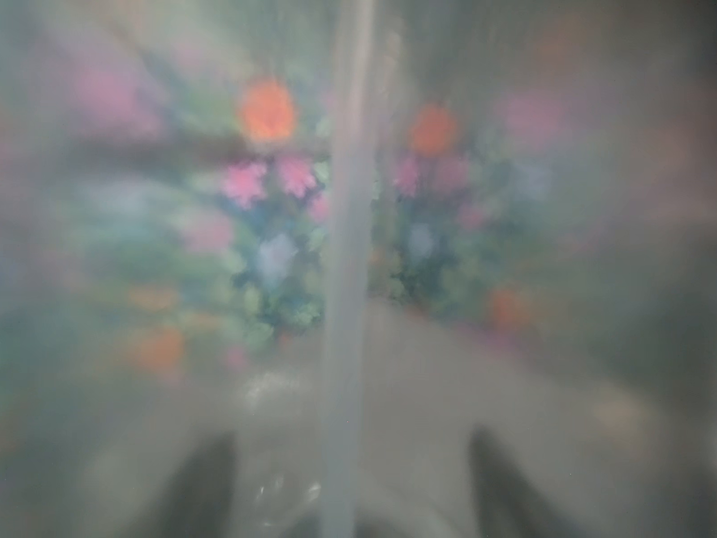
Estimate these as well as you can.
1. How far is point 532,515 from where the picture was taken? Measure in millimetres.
It's roughly 71 mm from the lens.
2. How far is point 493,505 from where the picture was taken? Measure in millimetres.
It's roughly 75 mm from the lens.
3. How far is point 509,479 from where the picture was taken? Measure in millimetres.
It's roughly 72 mm from the lens.
